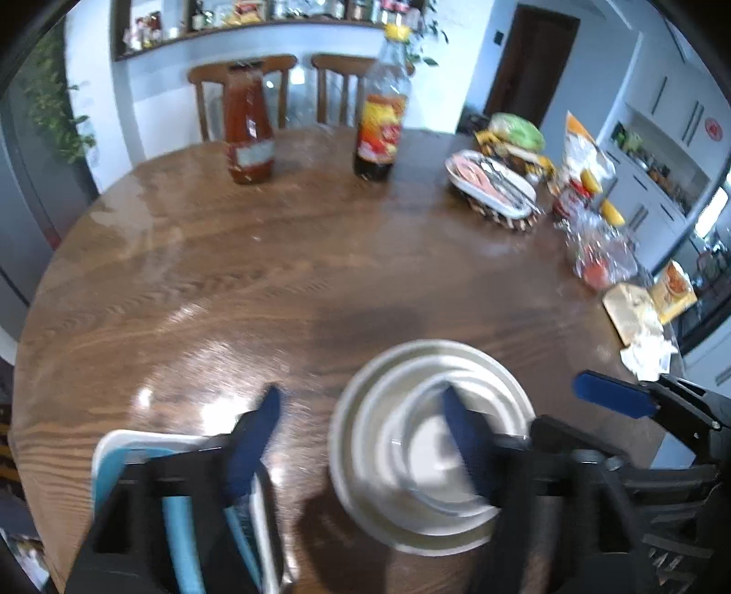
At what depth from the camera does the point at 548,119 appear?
181.4 centimetres

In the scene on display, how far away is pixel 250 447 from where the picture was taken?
0.267 ft

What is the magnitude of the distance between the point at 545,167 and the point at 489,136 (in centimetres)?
15.4

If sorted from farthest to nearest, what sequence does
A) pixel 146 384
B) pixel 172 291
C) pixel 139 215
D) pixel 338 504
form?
pixel 139 215 → pixel 172 291 → pixel 146 384 → pixel 338 504

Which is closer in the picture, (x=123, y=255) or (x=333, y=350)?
(x=333, y=350)

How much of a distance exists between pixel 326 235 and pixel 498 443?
0.287 meters

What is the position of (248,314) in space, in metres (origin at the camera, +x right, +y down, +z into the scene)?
(-0.105, 0.003, 0.244)

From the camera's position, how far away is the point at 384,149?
34.5 centimetres

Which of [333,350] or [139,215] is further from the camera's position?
[139,215]

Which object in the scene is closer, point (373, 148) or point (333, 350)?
point (333, 350)

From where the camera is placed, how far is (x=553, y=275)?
345mm

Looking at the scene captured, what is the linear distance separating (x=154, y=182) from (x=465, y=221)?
52.0cm

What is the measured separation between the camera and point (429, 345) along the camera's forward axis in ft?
0.606

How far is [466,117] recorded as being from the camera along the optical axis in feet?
7.569

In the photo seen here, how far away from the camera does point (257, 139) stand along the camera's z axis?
0.303m

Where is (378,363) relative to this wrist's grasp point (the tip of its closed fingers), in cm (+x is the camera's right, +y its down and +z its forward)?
(1.0, -0.2, 4.2)

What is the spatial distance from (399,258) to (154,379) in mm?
280

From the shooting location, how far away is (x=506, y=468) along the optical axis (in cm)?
6.6

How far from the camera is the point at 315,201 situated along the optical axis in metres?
0.349

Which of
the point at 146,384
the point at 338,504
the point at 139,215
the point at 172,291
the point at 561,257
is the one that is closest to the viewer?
the point at 338,504

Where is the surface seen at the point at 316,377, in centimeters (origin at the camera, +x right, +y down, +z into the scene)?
(-3.8, 5.3, 22.2)

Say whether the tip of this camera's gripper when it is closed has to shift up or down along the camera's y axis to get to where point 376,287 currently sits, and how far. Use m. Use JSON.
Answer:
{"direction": "up", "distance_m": 0.059}

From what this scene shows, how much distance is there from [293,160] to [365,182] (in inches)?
5.26

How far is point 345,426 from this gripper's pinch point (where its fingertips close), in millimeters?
36

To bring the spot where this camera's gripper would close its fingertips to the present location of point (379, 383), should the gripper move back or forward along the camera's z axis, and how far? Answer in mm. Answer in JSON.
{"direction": "forward", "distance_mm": 34}

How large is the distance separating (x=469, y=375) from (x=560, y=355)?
0.181m

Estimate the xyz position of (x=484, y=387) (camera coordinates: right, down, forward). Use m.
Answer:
(0.083, 0.052, 0.176)
